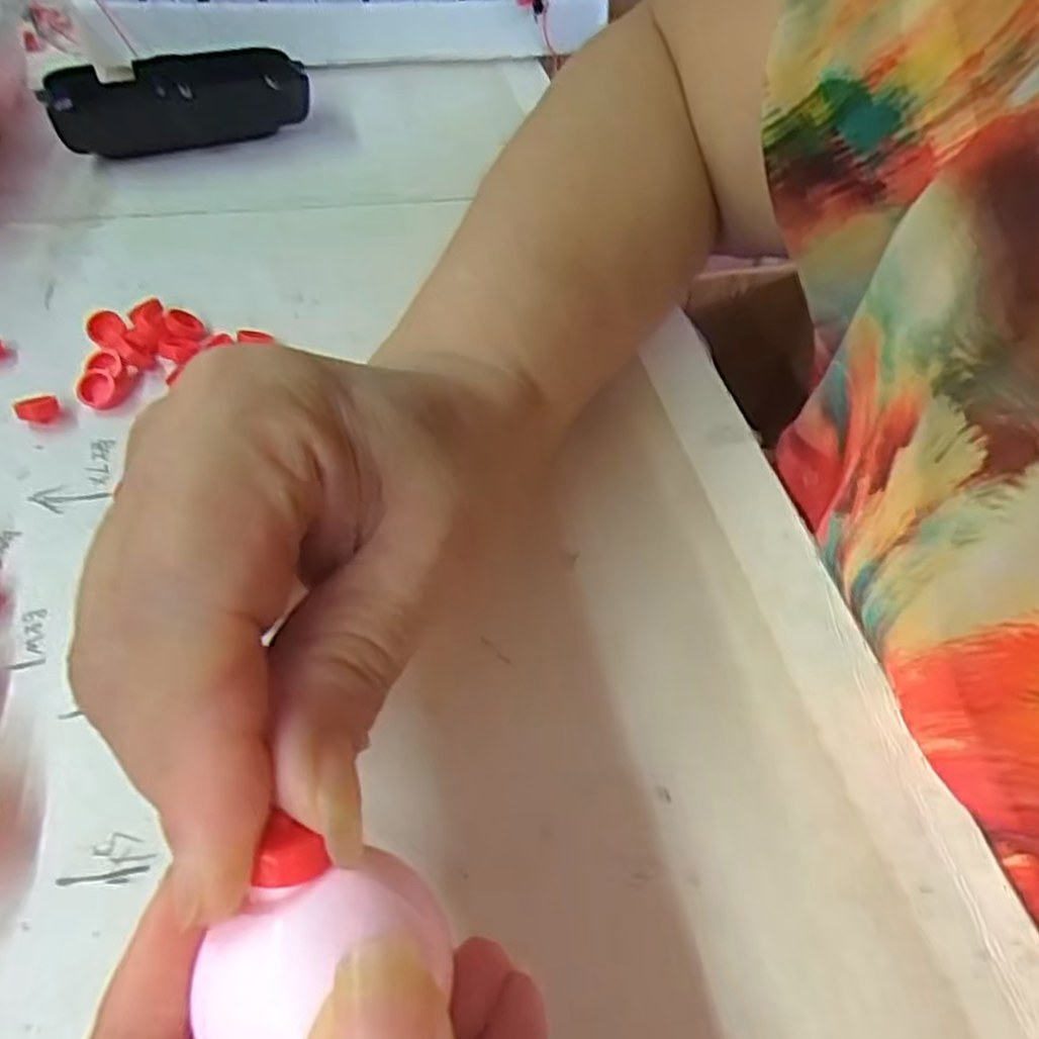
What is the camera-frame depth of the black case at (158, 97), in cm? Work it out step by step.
Opposite edges: (48, 118), (310, 87)
Real span across the line of sight ≈ 12.4 cm
Span in the image = √((310 - 48)² + (118 - 87)²) = 264 px
Focal length ≈ 810 px
Depth = focal length · real span / span in the image = 810 · 12.4 / 264 = 38.0 cm
